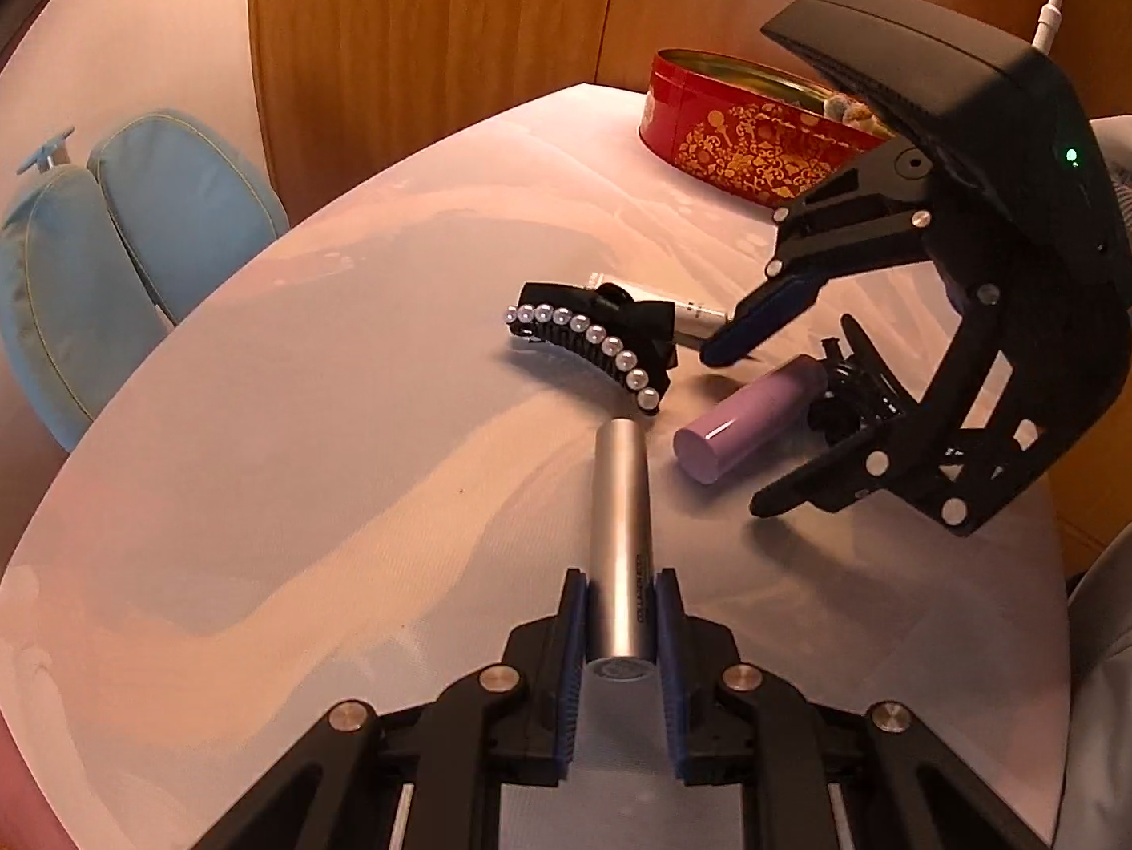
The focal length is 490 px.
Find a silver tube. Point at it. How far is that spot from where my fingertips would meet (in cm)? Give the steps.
Where the fingertips would meet: at (618, 594), depth ≈ 13.1 cm
Silver tube: at (622, 533), depth ≈ 12.8 cm
Ahead = object depth - fingertip depth = 12.8 - 13.1 = -0.3 cm
Right of the fingertips ≈ 0.1 cm
Down from the fingertips ≈ -1.7 cm
Straight-line distance = √(ahead² + right² + down²) = √((-0.3)² + 0.1² + (-1.7)²) = 1.7 cm
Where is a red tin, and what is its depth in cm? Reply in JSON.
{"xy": [744, 141], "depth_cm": 28.6}
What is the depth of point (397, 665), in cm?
12.1
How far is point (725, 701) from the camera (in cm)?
7.4
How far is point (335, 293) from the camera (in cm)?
20.1
